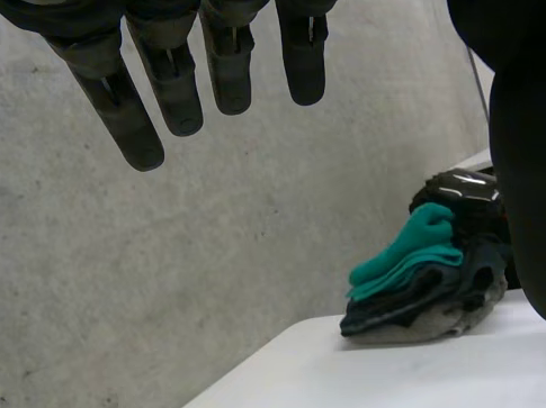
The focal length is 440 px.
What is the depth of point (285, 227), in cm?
102.1
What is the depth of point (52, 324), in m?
0.604
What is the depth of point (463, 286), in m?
0.595
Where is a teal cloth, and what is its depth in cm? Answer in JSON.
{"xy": [421, 243], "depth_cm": 61.5}
